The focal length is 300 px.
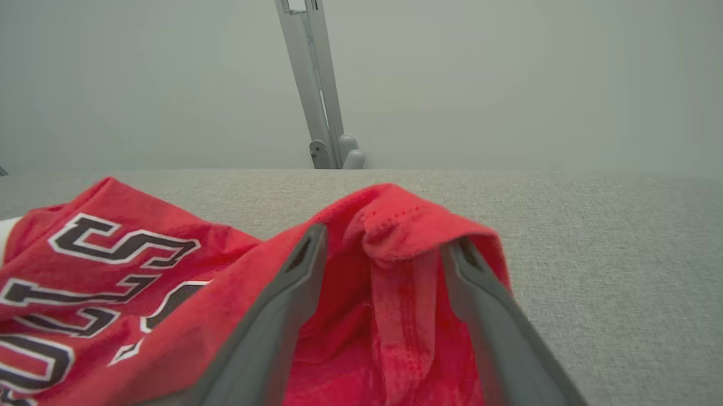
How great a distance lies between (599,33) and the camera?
432mm

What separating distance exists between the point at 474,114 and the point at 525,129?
0.102 m

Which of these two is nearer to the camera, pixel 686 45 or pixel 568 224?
pixel 568 224

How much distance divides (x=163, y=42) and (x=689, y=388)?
765 mm

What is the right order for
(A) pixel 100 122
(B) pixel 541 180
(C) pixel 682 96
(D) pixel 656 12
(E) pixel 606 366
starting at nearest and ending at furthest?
(E) pixel 606 366 < (B) pixel 541 180 < (D) pixel 656 12 < (C) pixel 682 96 < (A) pixel 100 122

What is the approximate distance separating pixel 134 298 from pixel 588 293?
0.284 meters

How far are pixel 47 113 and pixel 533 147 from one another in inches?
42.04

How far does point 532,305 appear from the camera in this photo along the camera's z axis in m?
0.176

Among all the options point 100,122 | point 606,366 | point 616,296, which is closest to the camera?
point 606,366

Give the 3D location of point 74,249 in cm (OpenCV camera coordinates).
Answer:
(-15.3, 2.5, 15.9)

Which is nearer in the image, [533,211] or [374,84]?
[533,211]

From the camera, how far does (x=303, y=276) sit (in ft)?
0.281

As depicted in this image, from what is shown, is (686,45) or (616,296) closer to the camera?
(616,296)

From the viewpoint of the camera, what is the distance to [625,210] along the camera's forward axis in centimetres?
23.5

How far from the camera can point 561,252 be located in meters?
0.206

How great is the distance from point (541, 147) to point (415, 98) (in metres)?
0.263

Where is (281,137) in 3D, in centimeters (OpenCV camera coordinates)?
(-17.0, -13.9, 64.3)

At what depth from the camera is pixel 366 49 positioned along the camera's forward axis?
1.684 ft

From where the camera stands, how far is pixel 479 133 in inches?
22.59

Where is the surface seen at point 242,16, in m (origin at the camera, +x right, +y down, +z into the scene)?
(-0.197, -0.309, 0.499)

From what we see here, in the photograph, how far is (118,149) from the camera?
28.27 inches

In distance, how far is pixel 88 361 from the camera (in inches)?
6.14

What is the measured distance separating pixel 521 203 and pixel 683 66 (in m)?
0.463
